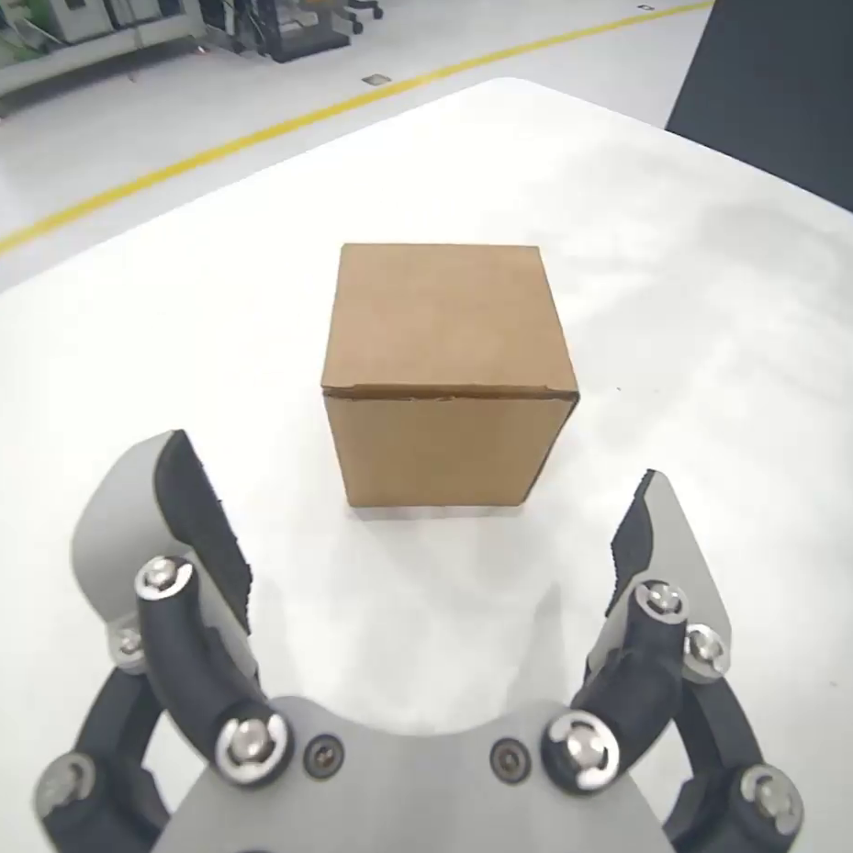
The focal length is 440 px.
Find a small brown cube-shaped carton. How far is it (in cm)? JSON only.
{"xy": [449, 384], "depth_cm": 13.9}
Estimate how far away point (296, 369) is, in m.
0.255
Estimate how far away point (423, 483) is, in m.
0.187
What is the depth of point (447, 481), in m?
0.186
